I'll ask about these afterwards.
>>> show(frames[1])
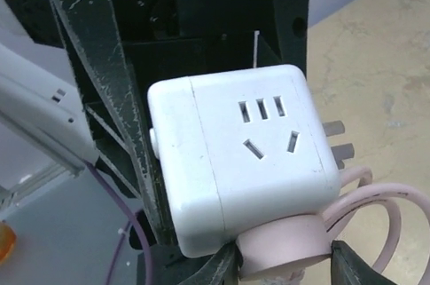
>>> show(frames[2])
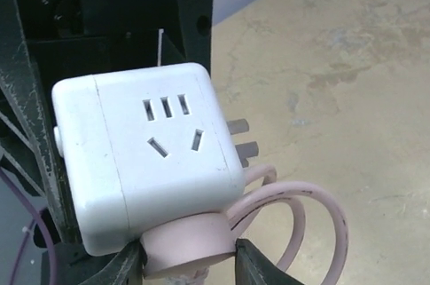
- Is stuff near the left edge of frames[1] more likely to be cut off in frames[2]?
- Yes
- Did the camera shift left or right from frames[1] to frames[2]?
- Right
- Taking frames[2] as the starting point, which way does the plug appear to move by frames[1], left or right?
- Right
